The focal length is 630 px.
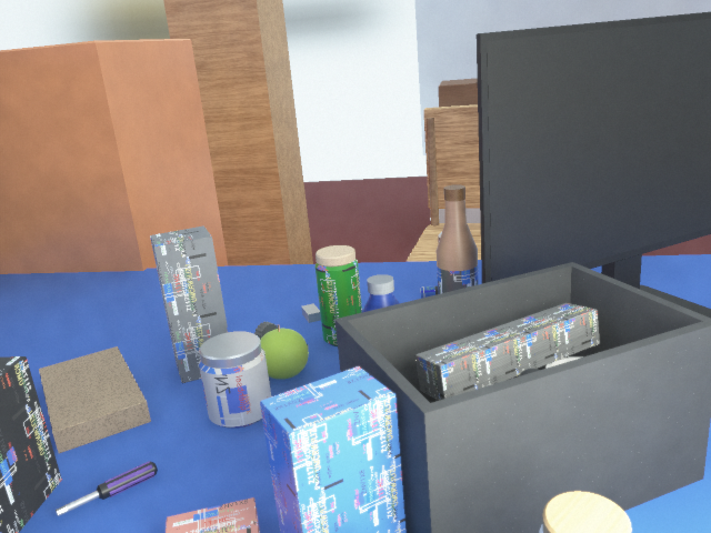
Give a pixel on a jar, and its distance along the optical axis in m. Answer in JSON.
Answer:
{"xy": [337, 287], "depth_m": 0.930}

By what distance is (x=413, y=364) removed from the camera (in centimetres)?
69.2

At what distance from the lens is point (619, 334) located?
683 mm

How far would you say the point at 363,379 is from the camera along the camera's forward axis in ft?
1.765

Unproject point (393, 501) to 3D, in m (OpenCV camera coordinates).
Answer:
(0.033, 0.201, 0.541)

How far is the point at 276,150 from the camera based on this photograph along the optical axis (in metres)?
2.730

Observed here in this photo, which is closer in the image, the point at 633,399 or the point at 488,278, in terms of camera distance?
the point at 633,399

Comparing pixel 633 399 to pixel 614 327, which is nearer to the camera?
pixel 633 399

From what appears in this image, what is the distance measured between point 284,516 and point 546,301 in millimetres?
385

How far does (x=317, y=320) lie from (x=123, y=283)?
50.7cm

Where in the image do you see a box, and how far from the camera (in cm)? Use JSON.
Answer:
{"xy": [92, 399], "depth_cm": 82.1}

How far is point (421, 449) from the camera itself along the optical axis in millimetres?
495

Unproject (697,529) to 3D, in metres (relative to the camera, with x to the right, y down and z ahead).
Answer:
(0.306, 0.235, 0.566)

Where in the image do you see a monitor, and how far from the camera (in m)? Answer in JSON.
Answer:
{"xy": [594, 144], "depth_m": 0.842}

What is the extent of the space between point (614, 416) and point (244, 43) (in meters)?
2.390

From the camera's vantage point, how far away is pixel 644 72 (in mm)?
846

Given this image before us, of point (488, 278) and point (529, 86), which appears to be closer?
point (529, 86)

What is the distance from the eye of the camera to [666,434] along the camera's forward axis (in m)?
0.586

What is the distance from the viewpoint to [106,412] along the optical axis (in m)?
0.787

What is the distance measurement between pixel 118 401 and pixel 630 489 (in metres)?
0.602
